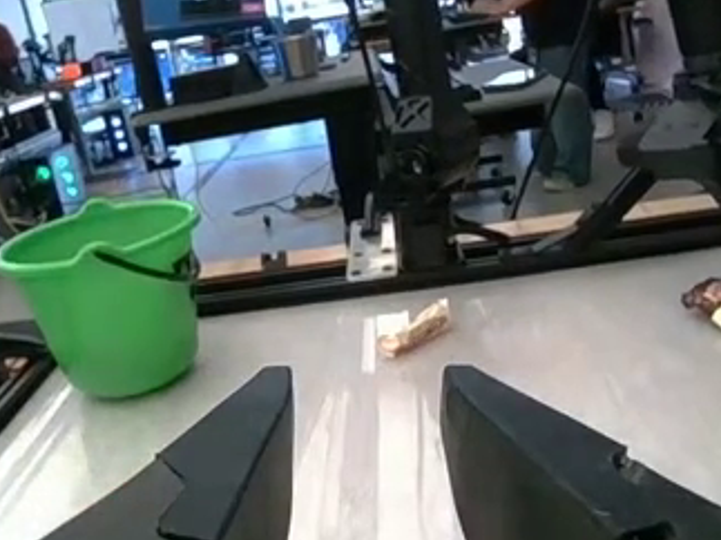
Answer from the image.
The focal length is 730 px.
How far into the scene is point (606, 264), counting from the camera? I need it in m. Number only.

0.69

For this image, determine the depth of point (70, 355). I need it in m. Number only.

0.55

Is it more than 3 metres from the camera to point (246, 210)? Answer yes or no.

Yes

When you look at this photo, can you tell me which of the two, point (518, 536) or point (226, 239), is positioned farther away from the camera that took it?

point (226, 239)

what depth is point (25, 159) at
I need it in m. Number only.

4.28

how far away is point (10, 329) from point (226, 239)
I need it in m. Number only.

1.02

